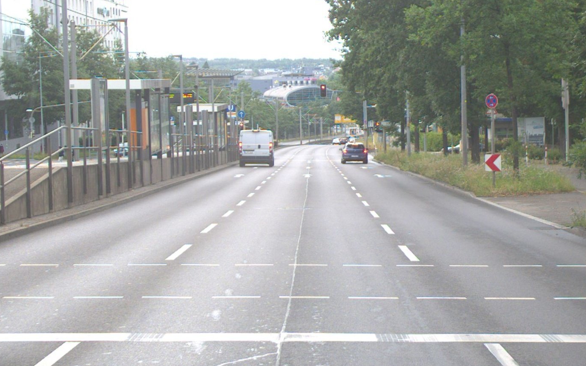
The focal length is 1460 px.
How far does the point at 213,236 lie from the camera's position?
80.5ft

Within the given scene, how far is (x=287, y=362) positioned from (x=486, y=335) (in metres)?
2.34

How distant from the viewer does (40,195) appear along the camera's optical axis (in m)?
28.4

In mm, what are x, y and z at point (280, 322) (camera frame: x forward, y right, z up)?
(12907, -109, -1225)

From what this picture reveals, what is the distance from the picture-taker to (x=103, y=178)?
36788mm

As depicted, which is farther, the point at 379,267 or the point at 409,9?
the point at 409,9

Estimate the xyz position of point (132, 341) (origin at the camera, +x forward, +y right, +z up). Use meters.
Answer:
(11.61, -1.28, -1.25)

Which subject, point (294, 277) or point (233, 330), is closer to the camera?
point (233, 330)

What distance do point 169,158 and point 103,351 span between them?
41.6 m

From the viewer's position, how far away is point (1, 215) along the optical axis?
83.1 feet

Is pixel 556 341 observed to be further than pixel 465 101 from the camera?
No

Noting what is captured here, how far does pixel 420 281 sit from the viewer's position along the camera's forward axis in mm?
16893

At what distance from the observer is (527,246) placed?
2275 cm

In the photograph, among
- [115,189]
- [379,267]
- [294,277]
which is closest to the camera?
[294,277]

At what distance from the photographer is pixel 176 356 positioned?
35.0 ft

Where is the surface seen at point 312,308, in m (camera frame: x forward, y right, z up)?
(14.03, 0.19, -1.20)

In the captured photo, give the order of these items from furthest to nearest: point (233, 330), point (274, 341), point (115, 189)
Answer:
point (115, 189) → point (233, 330) → point (274, 341)

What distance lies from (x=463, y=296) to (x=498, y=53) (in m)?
30.5

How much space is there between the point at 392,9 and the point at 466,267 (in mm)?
38917

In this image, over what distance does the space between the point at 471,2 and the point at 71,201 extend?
16886 mm

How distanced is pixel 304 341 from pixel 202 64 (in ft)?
194

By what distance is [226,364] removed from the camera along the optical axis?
10296 mm

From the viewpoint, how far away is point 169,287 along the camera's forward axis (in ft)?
52.5
